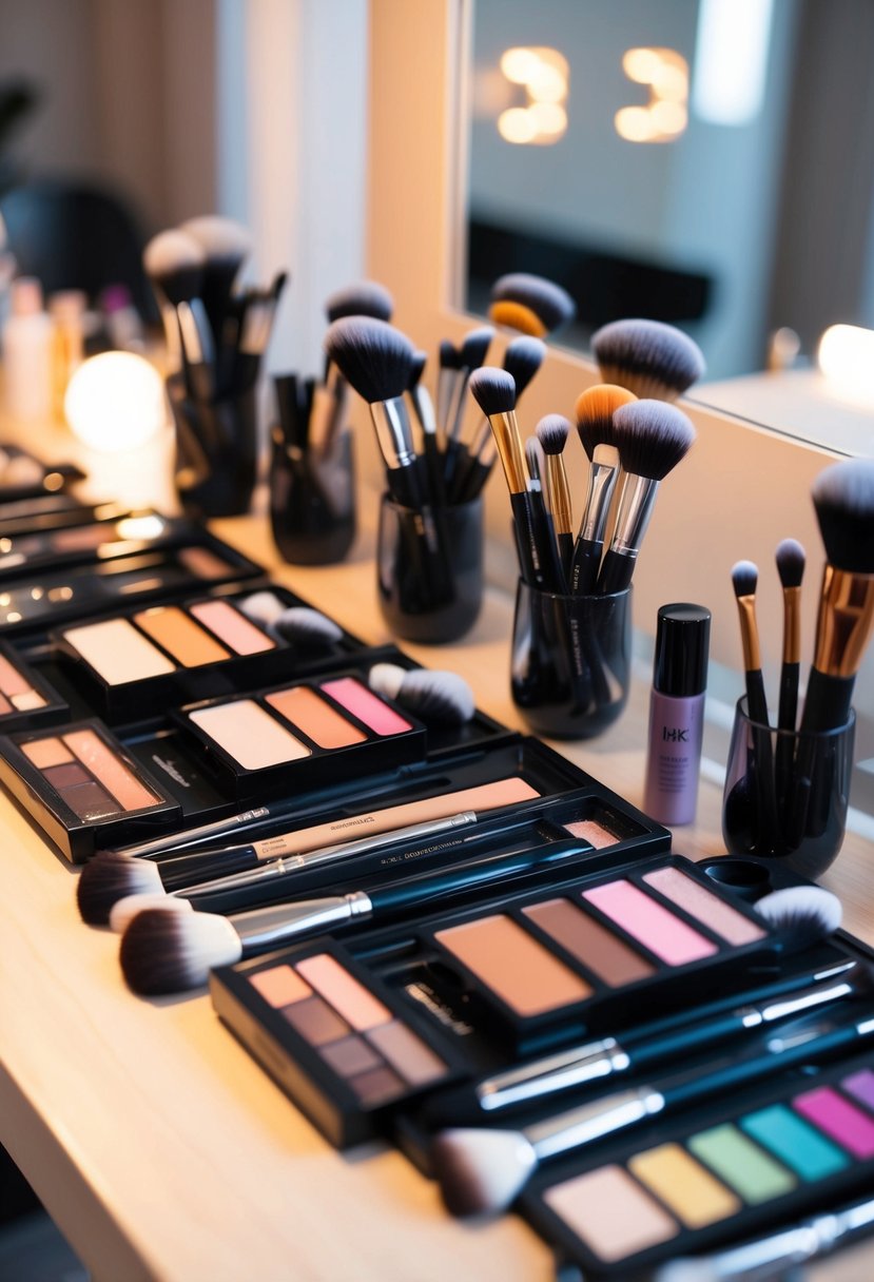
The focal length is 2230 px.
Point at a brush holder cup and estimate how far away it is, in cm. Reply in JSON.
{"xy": [787, 793], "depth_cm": 87.5}
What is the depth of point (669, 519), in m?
1.079
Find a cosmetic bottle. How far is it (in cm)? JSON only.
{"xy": [677, 714], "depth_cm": 91.4}
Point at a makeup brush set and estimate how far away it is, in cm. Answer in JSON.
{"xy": [213, 357], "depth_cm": 123.2}
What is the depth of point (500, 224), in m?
1.238
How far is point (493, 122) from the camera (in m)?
1.213
